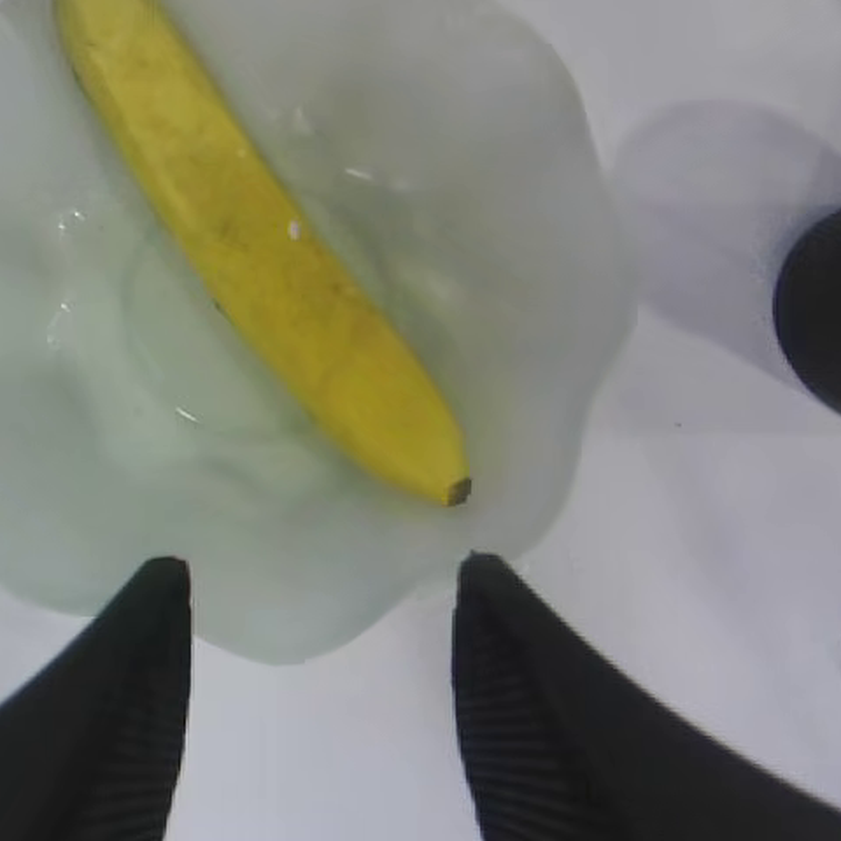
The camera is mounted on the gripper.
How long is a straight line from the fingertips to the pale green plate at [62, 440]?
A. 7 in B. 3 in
A. 7 in
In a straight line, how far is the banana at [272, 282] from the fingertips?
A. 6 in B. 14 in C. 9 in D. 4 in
A. 6 in
